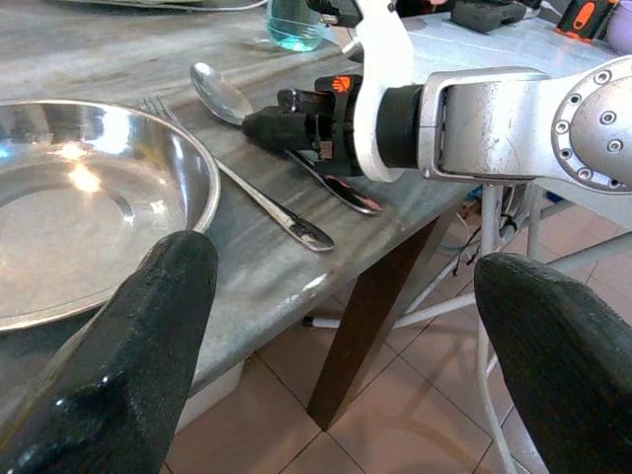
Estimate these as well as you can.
Question: Looking at this photo, what's the depth of the steel bowl at (89, 207)? Don't guess: give "not visible" if it isn't shown.
Answer: ~0.214 m.

Question: Let me check the distance from the point at (571, 116) to the point at (170, 52).
Answer: ~0.340 m.

